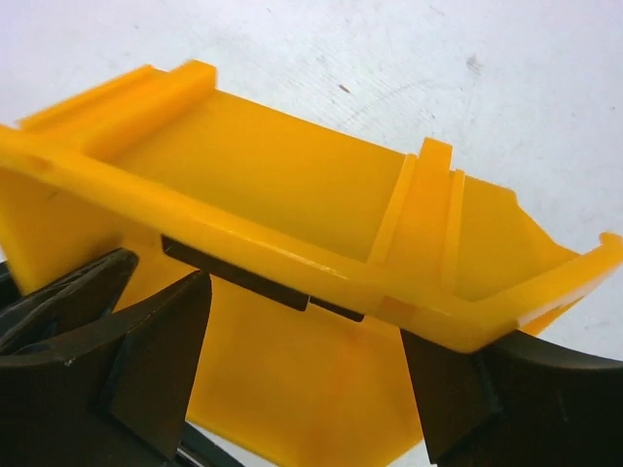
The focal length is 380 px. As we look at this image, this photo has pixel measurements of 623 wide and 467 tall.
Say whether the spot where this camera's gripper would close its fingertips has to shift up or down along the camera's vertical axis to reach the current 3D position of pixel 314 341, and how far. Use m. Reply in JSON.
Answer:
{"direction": "down", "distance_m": 0.041}

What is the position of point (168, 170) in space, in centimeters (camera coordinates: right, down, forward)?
(-4.2, -1.8, 11.5)

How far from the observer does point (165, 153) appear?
0.121 m

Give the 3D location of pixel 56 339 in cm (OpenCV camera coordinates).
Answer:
(-5.4, 2.3, 8.1)

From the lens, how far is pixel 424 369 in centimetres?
11.3

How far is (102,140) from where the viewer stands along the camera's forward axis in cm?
10.7

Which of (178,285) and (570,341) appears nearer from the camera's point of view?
(178,285)

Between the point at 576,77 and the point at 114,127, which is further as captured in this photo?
the point at 576,77

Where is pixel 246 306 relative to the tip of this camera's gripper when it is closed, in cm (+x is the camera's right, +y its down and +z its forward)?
(-3.2, 2.3, 6.3)

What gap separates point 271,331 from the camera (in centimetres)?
21.0

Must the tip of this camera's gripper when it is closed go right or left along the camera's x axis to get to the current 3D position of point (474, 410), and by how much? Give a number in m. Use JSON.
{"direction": "right", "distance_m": 0.038}

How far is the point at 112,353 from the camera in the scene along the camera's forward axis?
2.96 inches

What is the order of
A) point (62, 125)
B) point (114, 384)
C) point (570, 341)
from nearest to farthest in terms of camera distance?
point (114, 384), point (62, 125), point (570, 341)

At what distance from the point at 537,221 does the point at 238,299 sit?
0.989 ft

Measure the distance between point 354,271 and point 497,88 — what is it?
0.369m

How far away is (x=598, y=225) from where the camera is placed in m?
0.362

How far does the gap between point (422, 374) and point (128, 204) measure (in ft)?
0.310

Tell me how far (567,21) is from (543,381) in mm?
450

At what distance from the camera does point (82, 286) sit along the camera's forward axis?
0.142m

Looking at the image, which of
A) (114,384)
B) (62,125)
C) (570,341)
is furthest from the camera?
(570,341)

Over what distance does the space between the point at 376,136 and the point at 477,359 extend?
0.315 meters

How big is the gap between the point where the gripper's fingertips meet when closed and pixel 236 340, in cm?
8.0

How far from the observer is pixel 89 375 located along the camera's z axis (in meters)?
0.067

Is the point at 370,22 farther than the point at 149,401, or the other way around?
the point at 370,22

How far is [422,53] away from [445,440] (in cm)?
36.9

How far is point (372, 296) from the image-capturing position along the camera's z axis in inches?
3.24

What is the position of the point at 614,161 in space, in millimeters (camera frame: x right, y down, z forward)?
(294, -68, 365)
